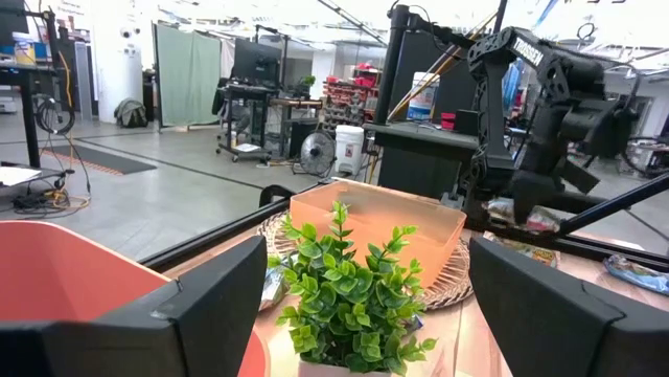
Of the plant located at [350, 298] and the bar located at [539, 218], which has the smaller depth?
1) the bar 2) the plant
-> 2)
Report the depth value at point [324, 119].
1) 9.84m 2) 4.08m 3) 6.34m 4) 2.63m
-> 2)
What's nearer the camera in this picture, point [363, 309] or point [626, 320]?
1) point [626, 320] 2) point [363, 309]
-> 1)
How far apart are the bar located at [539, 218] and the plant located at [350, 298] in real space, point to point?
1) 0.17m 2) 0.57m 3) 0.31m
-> 2)
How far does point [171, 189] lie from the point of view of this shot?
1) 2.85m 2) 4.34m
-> 1)
